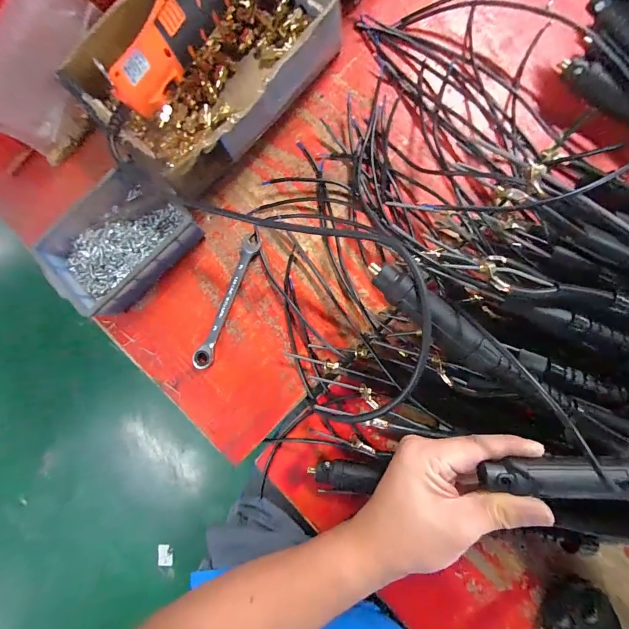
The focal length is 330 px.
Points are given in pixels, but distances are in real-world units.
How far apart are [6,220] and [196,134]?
0.786ft

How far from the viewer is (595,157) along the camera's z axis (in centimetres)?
33.8

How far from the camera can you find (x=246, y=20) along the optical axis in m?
0.371

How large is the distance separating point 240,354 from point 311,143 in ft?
0.800

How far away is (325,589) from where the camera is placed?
257 millimetres

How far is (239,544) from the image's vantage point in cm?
41.3

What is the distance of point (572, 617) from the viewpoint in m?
0.309

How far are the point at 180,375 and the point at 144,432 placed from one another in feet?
3.166

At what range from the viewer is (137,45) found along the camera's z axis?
0.302m

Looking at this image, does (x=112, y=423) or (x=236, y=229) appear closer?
(x=236, y=229)

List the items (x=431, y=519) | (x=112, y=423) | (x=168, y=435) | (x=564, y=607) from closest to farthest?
(x=431, y=519) < (x=564, y=607) < (x=168, y=435) < (x=112, y=423)

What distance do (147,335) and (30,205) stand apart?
0.214 m

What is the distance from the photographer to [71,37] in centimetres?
33.2

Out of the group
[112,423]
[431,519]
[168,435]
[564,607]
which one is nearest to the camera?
[431,519]

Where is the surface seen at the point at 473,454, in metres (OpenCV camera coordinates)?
(0.116, 0.102, 0.242)

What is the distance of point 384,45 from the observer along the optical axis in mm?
364

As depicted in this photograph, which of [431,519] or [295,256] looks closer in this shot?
[431,519]

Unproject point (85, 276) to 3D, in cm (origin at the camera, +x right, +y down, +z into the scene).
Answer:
(-23.8, -3.9, 34.5)

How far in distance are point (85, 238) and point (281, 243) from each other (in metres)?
0.205

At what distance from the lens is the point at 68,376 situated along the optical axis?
114.0cm

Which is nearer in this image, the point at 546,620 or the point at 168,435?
the point at 546,620

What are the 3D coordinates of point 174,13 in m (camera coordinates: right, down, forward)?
(-0.126, -0.272, 0.300)

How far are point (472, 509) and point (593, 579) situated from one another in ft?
0.660
